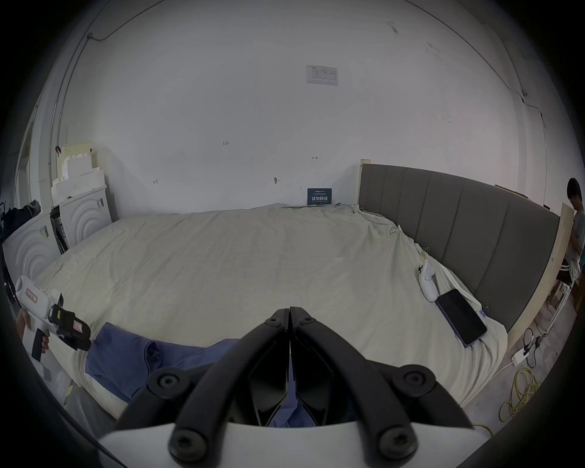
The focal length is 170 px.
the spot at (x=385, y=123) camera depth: 1010 millimeters
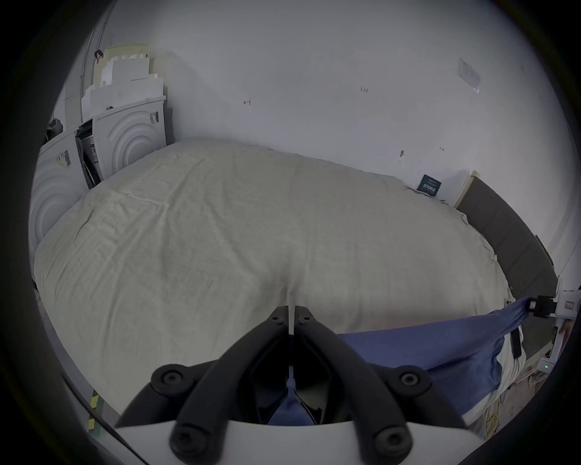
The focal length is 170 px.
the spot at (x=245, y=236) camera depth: 365 millimeters
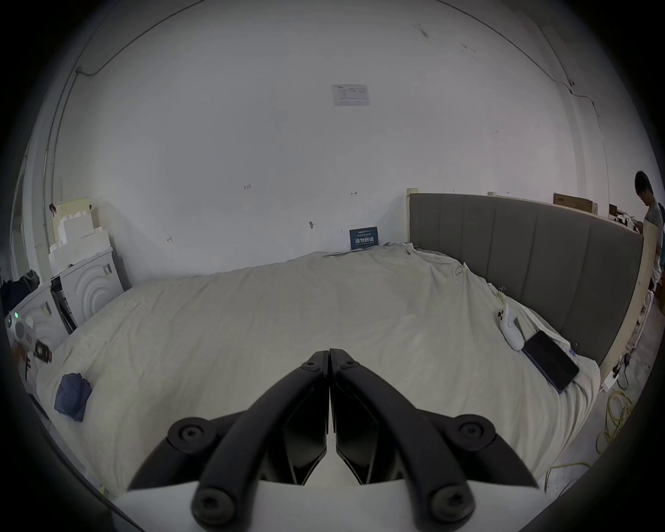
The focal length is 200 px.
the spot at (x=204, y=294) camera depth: 756 millimeters
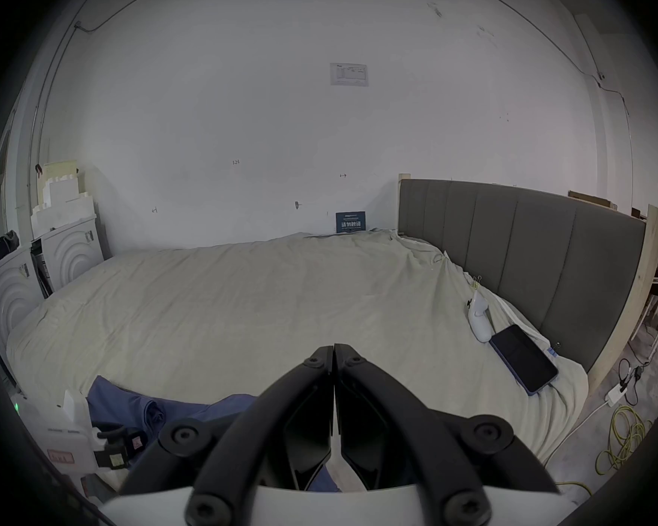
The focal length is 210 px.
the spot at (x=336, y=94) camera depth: 953 millimeters
